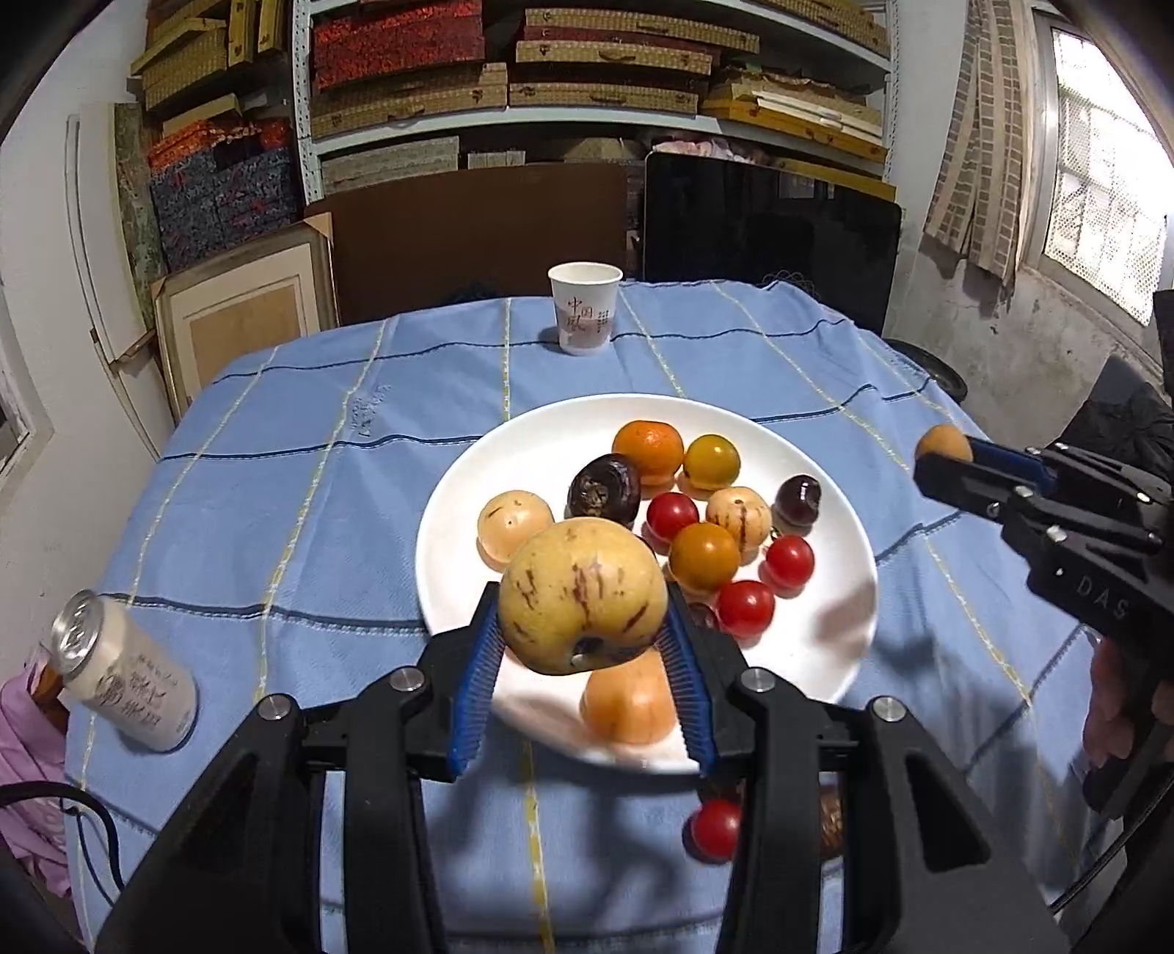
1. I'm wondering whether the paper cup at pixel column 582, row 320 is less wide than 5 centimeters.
no
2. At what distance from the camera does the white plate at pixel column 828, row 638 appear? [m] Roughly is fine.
0.20 meters from the camera.
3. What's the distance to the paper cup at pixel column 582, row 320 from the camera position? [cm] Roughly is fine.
Roughly 42 centimeters.
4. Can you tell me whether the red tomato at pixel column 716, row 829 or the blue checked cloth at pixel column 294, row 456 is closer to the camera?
I'd say the red tomato.
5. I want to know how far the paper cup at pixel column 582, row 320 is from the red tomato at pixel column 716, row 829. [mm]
It's about 413 millimeters.
